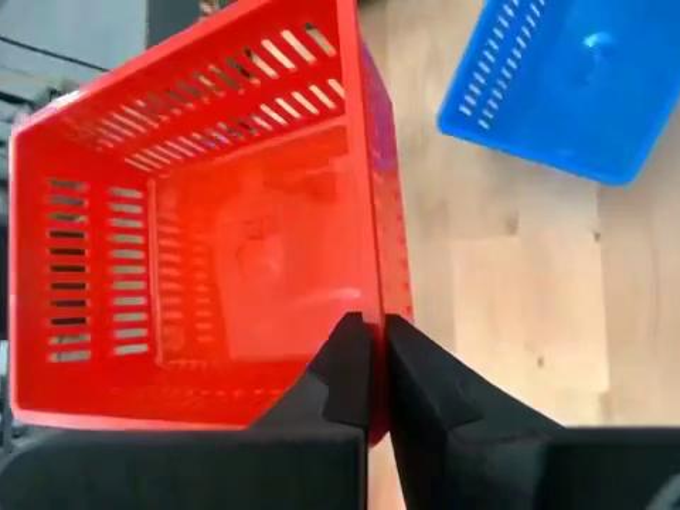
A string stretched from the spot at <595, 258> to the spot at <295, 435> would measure 11.4 inches.
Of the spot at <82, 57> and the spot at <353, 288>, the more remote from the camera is the spot at <82, 57>.
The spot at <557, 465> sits 1.4 inches from the camera.
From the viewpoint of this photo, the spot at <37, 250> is 7.0 inches away.
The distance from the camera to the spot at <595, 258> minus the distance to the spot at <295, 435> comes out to 9.5 inches.
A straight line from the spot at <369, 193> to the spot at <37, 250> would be 5.8 inches long.
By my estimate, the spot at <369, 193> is 4.0 inches from the camera.
